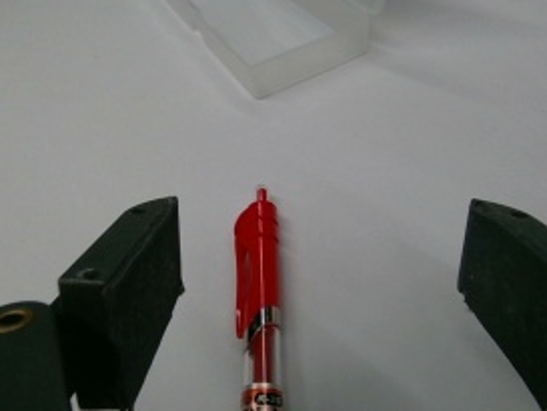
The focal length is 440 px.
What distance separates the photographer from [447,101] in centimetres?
19.7

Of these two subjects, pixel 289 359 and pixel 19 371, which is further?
pixel 289 359

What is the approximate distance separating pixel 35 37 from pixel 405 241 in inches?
11.57

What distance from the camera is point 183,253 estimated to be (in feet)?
0.544

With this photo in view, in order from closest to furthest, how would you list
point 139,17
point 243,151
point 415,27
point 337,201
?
point 337,201, point 243,151, point 415,27, point 139,17

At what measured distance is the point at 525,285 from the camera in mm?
77

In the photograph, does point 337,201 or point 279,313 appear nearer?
point 279,313

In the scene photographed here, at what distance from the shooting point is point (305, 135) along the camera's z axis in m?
0.197

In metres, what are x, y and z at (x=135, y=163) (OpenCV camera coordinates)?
(-0.064, -0.020, 0.202)

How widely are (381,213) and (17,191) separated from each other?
0.165 metres

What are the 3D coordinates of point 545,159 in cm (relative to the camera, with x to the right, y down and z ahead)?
(10.7, -1.8, 16.8)

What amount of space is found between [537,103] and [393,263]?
0.106 m

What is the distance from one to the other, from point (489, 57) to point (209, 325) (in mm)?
185

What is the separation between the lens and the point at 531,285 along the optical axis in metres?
0.075

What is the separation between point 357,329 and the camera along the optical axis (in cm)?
13.7

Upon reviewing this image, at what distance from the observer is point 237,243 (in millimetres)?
158

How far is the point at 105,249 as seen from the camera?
2.99 inches

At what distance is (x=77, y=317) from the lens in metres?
0.067

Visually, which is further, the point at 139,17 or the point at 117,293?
the point at 139,17

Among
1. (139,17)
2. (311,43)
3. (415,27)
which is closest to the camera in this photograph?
(311,43)

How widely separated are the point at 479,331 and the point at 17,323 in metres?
0.121

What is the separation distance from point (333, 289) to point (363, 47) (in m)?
0.144

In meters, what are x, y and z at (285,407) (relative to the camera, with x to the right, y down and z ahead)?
(0.003, 0.058, 0.125)
